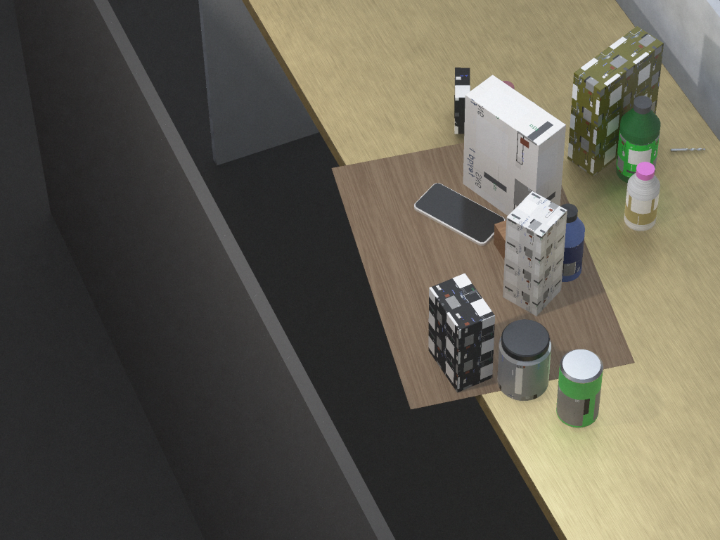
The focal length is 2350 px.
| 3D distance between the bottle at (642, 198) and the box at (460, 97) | 1.2 feet |
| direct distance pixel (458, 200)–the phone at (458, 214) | 0.1 feet |
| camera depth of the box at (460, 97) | 13.1 feet |
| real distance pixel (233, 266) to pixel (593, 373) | 2.0 feet |
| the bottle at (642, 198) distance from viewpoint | 12.6 feet |
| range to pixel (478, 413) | 14.8 feet |
